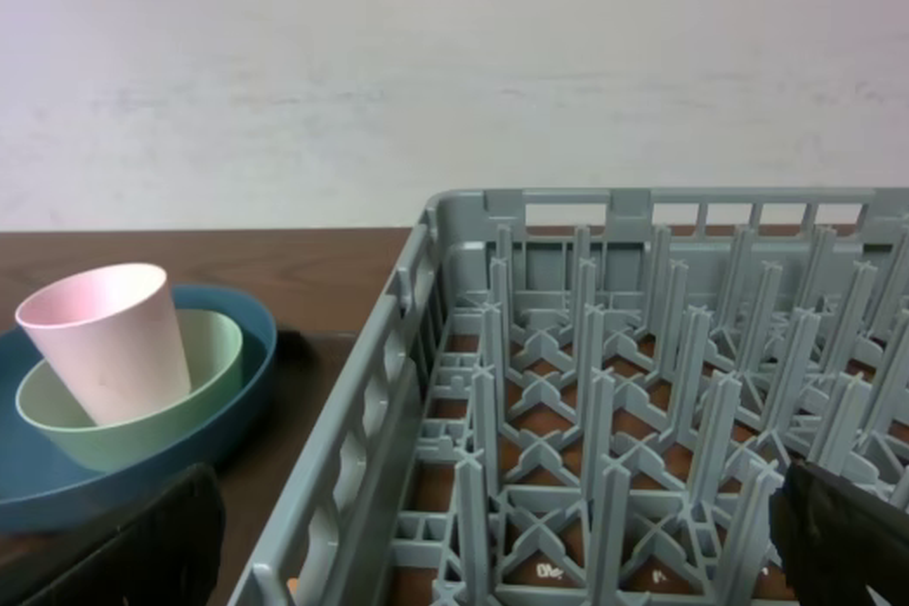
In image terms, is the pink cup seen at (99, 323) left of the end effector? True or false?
true
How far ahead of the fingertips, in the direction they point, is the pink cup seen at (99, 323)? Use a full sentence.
Looking down the gripper's axis, the fingertips are behind the pink cup seen at (99, 323) by 188 mm.
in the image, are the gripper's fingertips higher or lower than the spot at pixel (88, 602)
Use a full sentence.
In the image, the gripper's fingertips appear higher than the spot at pixel (88, 602).
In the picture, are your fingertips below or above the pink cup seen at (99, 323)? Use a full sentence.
The fingertips appear below the pink cup seen at (99, 323) in the picture.
